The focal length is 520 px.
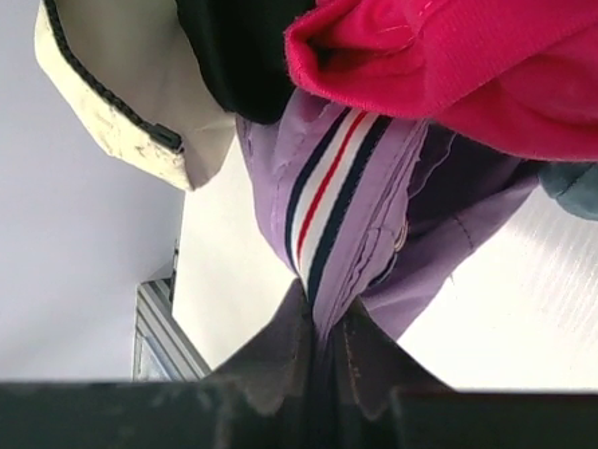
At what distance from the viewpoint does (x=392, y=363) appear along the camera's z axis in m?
0.085

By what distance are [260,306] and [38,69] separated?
282 mm

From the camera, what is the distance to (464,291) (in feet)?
0.909

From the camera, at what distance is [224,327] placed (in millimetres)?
502

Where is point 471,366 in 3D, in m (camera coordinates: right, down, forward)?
(0.095, 0.078, 0.282)

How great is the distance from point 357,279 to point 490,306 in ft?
0.580

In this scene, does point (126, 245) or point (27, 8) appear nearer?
point (27, 8)

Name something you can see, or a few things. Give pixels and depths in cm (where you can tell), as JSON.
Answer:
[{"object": "magenta garment", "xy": [530, 19]}, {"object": "lavender cloth", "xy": [369, 213], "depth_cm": 11.4}]

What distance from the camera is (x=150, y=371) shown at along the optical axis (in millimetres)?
670

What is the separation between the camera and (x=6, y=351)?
60.3 centimetres

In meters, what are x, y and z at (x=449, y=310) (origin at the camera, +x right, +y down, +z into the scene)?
(0.084, 0.048, 0.287)

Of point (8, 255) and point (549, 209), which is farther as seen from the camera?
point (8, 255)

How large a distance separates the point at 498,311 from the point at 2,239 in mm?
475

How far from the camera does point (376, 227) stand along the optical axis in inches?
4.54

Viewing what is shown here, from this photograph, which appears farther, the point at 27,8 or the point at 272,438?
the point at 27,8

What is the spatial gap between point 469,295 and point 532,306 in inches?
1.41

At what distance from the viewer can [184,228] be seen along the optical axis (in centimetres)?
53.3

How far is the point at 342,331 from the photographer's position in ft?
0.333
